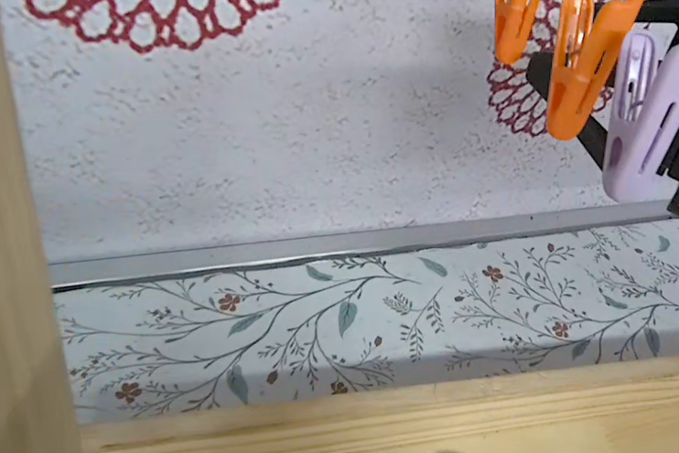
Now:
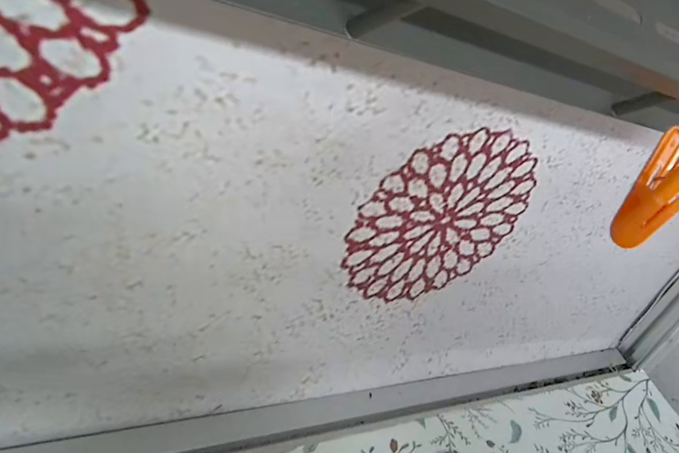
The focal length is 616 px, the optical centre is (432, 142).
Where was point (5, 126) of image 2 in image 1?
[254, 7]
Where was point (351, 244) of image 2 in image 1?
[493, 84]
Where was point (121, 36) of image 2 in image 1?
out of view
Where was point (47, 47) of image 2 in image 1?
out of view
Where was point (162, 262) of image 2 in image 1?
[359, 102]
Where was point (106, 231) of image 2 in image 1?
[321, 80]
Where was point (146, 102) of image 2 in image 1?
out of view
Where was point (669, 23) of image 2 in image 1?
out of view
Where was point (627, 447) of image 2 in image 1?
out of view
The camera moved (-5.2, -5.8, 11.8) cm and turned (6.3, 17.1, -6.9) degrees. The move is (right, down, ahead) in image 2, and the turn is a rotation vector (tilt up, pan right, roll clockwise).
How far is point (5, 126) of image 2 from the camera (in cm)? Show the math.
Match in image 1: (254, 7)
Lens distortion: small, but non-square pixels can throw off triangulation
Estimated depth ~ 27.1 cm
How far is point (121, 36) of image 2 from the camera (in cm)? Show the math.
Match in image 1: out of view, so can't triangulate
Estimated depth ~ 27.1 cm
